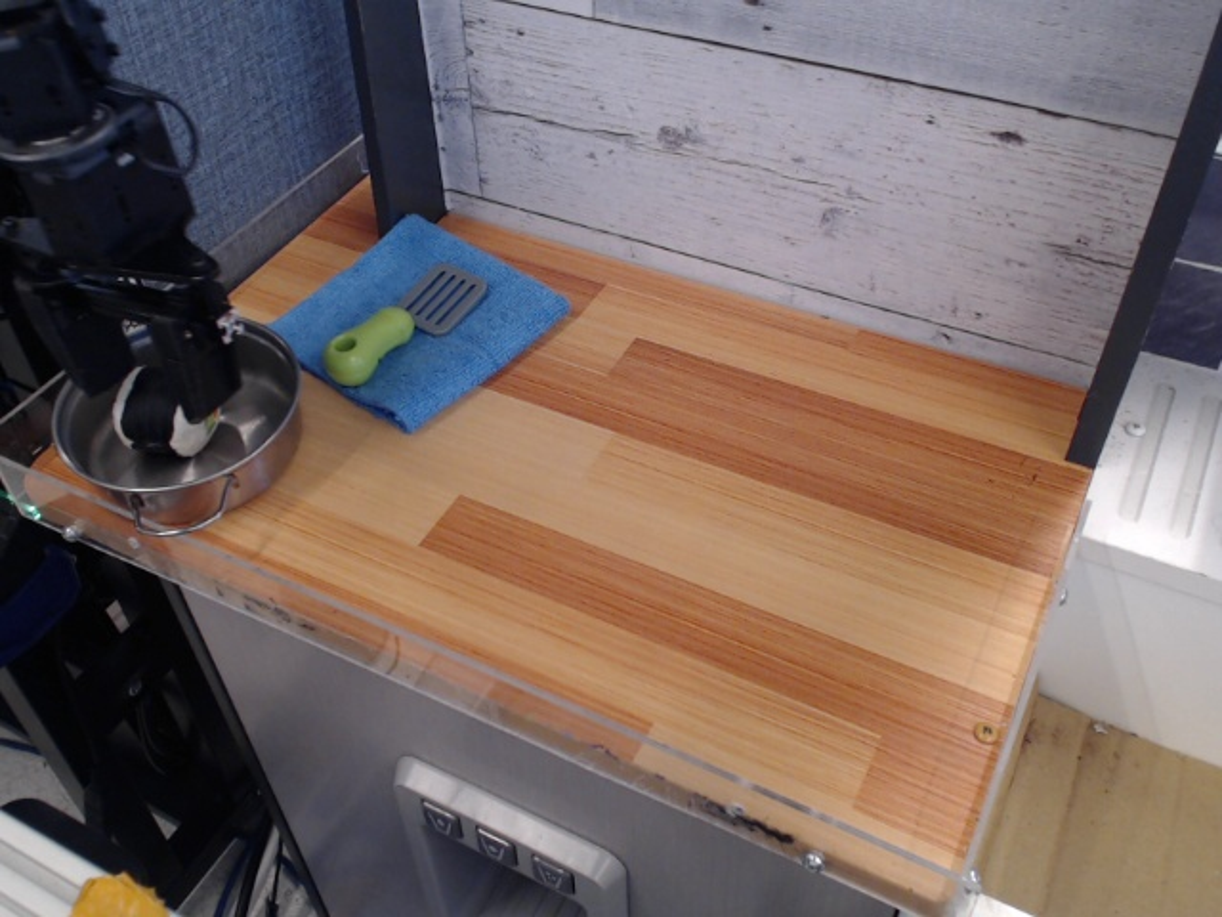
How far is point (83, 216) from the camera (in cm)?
39.3
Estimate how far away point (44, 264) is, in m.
0.435
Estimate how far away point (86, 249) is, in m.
0.404
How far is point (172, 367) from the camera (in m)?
0.420
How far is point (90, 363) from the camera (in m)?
0.458
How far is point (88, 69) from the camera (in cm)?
37.8
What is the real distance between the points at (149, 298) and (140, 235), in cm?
2.3
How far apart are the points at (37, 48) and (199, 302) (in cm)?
9.4
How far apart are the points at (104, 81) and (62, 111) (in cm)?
1.8
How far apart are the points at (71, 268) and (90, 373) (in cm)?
6.1
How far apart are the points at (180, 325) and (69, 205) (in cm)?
5.3
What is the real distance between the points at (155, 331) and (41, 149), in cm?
6.9
